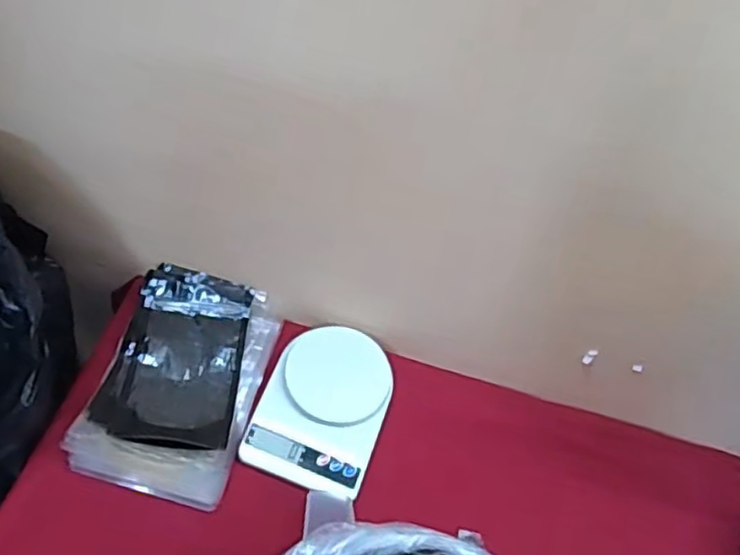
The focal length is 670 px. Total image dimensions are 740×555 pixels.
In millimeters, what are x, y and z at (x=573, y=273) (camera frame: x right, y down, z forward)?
(192, -4, 663)

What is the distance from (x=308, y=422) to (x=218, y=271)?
20.6cm

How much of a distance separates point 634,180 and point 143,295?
1.705ft

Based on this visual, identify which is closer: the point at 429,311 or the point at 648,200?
the point at 648,200

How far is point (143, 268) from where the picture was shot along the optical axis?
0.777 meters

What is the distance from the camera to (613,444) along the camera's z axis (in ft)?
2.517

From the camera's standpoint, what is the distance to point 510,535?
0.783 metres

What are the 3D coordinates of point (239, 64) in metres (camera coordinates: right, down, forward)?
(-0.133, -0.215, 0.672)

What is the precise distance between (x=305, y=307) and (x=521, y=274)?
0.245 m

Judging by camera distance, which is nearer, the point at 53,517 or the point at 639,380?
the point at 53,517

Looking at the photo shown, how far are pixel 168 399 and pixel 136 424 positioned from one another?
0.043 meters

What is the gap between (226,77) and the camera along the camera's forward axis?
680mm

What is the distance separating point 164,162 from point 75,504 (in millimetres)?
367

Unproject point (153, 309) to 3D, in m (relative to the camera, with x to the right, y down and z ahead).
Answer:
(-0.244, 0.036, 0.737)

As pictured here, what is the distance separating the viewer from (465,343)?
0.748 metres

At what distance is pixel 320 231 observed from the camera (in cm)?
74.6

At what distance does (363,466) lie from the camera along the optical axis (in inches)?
27.35

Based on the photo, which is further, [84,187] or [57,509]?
[84,187]

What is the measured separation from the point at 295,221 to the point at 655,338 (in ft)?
1.260

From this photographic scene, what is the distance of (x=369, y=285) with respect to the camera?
0.749 metres

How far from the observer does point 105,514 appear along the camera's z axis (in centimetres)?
64.4
